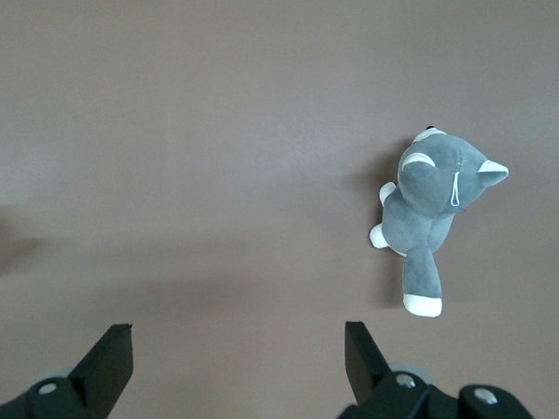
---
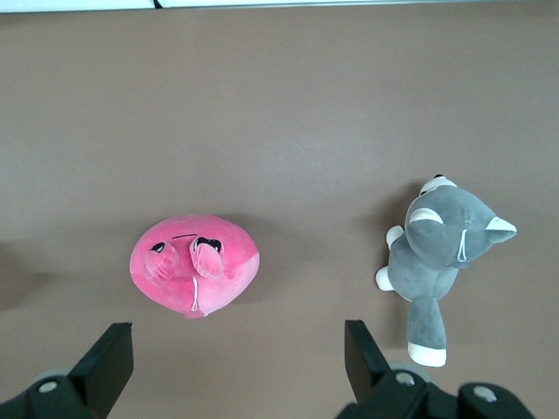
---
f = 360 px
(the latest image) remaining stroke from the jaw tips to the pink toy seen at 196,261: 28 centimetres
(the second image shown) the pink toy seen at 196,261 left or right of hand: left
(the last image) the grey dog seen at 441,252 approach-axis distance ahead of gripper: 31 centimetres
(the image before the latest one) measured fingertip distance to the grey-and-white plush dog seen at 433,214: 42 centimetres
